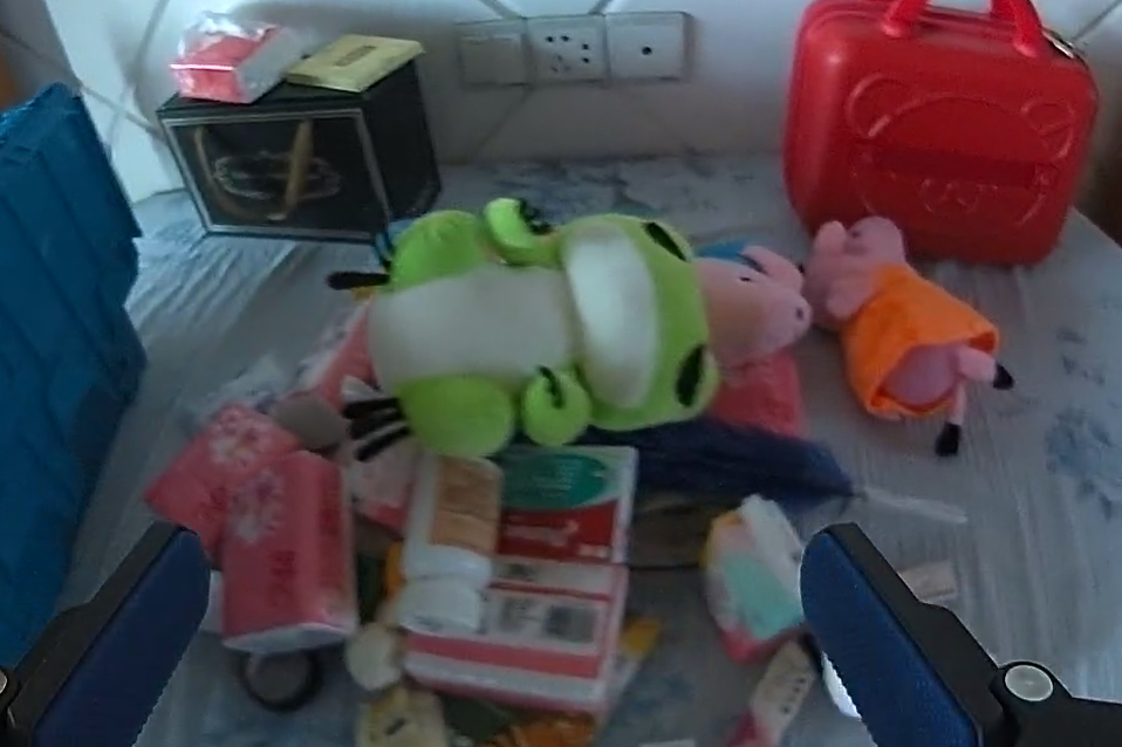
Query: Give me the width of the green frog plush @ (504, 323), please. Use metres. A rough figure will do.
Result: 0.14
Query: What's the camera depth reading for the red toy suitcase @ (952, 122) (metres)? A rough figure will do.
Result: 0.52
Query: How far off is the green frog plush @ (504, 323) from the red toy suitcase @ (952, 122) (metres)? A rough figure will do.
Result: 0.44
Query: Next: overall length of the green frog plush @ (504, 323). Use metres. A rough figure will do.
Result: 0.20
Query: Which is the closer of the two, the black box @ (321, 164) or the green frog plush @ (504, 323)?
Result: green frog plush
